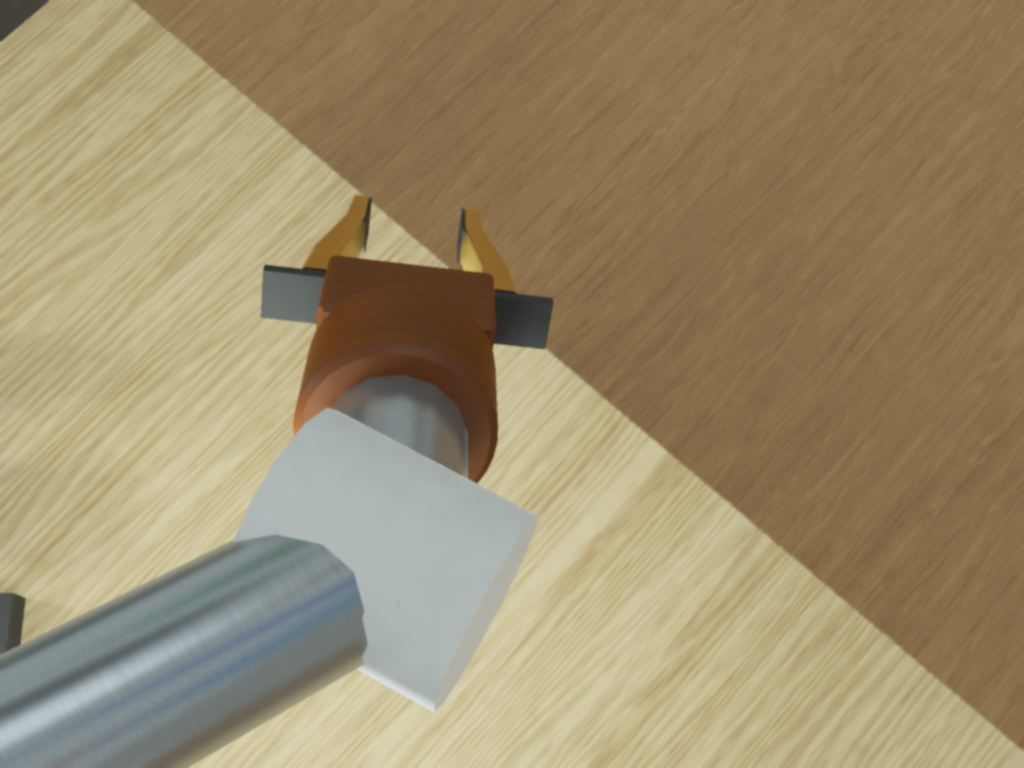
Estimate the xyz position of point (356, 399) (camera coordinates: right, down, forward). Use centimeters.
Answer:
(-5.4, 0.5, 43.2)

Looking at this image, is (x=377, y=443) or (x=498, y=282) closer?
(x=377, y=443)

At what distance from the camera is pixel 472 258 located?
0.589 m

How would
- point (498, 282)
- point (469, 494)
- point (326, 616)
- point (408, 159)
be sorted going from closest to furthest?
point (326, 616), point (469, 494), point (498, 282), point (408, 159)

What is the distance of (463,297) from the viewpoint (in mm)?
508

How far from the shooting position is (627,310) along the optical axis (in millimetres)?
1685

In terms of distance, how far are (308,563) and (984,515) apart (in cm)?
140.8

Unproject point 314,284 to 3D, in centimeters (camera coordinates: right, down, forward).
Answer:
(-8.5, -4.3, 53.5)

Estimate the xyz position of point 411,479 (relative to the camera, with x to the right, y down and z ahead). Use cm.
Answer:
(-3.0, 2.9, 37.3)

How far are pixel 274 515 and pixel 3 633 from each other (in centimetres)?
54.0

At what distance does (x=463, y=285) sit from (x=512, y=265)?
3.921 ft

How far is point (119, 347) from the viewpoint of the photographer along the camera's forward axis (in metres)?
0.906

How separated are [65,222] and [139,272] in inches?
2.84

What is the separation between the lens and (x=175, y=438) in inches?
34.80

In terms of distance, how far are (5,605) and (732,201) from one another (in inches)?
46.60

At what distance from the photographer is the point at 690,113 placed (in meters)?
1.778

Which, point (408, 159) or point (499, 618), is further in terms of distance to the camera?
point (408, 159)

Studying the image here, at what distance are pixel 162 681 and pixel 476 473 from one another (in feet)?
0.529

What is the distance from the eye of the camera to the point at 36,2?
121.8cm

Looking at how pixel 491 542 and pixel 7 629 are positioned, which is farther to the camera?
pixel 7 629

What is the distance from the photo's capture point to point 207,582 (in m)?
0.349

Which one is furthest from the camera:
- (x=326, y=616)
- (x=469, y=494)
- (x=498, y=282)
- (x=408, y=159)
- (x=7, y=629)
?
(x=408, y=159)

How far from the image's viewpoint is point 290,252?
0.928m
